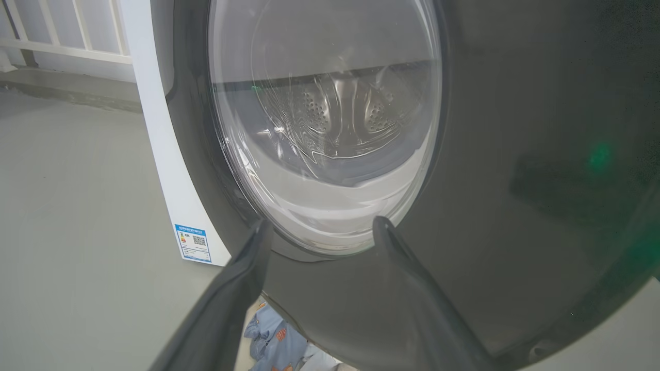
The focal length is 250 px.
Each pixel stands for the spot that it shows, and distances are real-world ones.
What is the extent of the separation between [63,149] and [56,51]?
1.985ft

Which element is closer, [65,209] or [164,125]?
[164,125]

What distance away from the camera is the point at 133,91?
46.20 inches

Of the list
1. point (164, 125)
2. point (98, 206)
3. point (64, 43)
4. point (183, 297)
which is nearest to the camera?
point (164, 125)

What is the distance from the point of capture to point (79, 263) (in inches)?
21.27

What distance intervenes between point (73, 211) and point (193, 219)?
44.3cm

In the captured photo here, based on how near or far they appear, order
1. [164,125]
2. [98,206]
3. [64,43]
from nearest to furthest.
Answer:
[164,125], [98,206], [64,43]

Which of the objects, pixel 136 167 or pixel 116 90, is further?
pixel 116 90

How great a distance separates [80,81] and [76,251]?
3.506 feet

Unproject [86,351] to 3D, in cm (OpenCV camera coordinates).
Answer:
(-41.4, 29.3, 41.0)

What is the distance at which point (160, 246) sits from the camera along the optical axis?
0.613 m

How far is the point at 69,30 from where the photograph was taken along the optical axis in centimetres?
102.7

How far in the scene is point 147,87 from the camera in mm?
370

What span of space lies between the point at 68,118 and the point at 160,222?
33.50 inches

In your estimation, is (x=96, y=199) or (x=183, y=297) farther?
(x=96, y=199)

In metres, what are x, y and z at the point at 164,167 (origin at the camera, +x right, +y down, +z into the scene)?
(-0.288, -0.022, 0.443)

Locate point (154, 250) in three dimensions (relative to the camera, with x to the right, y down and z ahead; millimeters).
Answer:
(-419, 169, 603)

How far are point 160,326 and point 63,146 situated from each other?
86.0cm

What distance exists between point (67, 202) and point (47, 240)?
14.7 centimetres

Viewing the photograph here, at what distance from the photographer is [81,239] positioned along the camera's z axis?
0.590 metres

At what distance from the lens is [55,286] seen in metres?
0.489

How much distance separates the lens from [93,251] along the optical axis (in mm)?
570

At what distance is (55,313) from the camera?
1.471 feet
